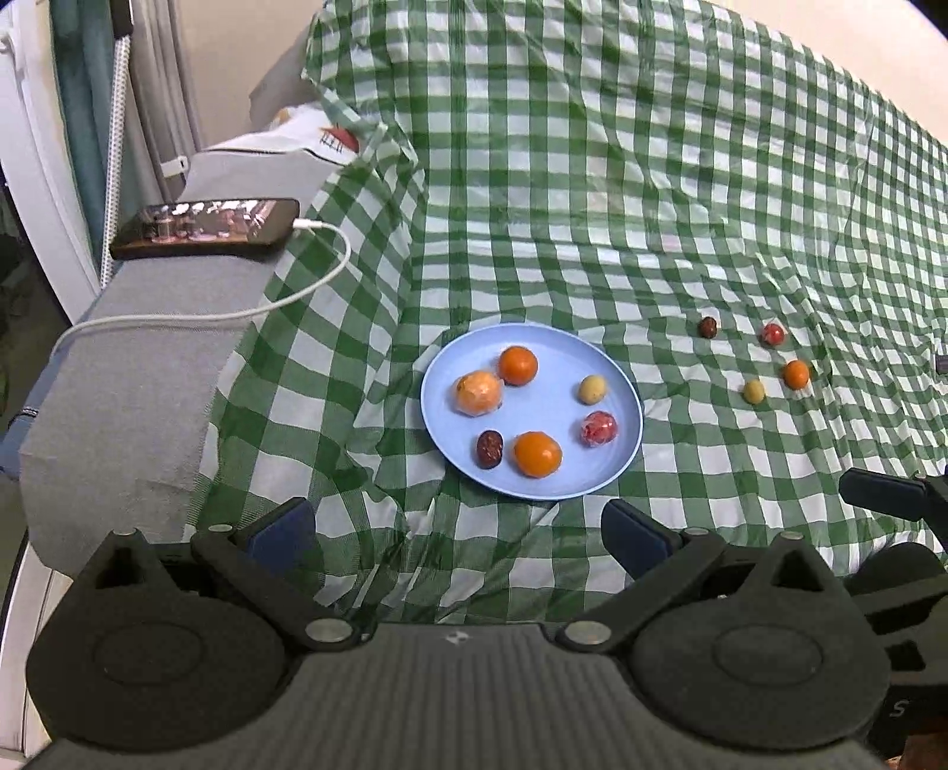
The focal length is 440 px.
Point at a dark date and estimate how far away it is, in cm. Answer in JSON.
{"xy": [489, 449], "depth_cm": 35.5}
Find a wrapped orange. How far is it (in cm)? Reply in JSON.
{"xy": [477, 392], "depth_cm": 37.8}
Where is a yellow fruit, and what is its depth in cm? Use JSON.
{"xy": [591, 390], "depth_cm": 40.4}
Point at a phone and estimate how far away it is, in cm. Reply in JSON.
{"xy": [208, 228], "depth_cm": 29.0}
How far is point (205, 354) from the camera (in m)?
0.23
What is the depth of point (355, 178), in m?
0.43
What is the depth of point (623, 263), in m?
0.58
